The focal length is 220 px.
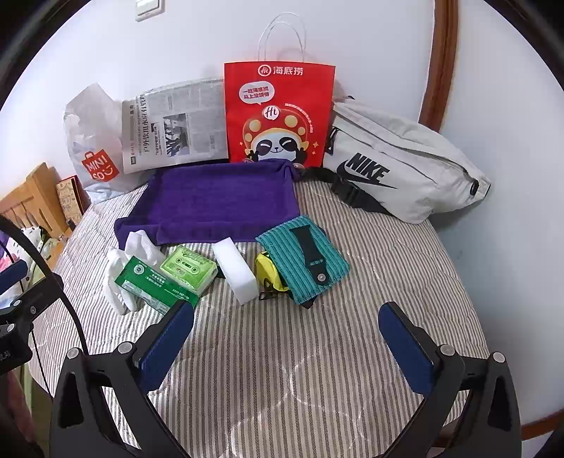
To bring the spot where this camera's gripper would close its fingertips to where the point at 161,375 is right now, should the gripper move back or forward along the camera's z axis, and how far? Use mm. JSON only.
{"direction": "back", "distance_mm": 64}

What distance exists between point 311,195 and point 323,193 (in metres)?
0.029

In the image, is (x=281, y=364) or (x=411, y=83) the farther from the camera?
(x=411, y=83)

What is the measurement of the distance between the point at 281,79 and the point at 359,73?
23.1cm

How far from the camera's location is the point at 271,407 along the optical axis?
0.642 ft

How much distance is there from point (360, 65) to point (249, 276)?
564 millimetres

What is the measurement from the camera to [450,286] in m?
0.314

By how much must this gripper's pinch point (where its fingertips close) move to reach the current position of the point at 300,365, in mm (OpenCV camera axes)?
(16, 119, 104)

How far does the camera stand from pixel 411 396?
194mm

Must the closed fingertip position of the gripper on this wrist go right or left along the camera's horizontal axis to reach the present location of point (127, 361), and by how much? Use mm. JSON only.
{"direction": "left", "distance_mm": 59}

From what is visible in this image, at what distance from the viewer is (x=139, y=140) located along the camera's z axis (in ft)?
1.289

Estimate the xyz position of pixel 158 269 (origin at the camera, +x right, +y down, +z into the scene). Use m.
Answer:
(-0.203, 0.048, 0.298)

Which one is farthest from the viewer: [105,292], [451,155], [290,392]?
[451,155]

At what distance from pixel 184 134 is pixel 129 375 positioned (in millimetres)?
513

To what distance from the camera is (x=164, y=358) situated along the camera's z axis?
7.0 cm

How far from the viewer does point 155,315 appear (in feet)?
0.862

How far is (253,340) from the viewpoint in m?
0.253

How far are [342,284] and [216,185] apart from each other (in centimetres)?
34.5

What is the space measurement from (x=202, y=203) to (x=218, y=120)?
0.635 feet

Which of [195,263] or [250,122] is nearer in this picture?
[195,263]

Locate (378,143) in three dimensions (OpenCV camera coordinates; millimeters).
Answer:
(192, -200, 395)

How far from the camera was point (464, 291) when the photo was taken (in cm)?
30.4

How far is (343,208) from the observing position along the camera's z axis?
44.3 cm

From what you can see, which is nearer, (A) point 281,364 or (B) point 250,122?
(A) point 281,364

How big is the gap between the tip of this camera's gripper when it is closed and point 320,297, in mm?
187

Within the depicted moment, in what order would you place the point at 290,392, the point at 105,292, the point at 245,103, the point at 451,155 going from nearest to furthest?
the point at 290,392
the point at 105,292
the point at 451,155
the point at 245,103

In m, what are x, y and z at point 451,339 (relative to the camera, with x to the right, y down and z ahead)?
(0.264, 0.161, 0.245)
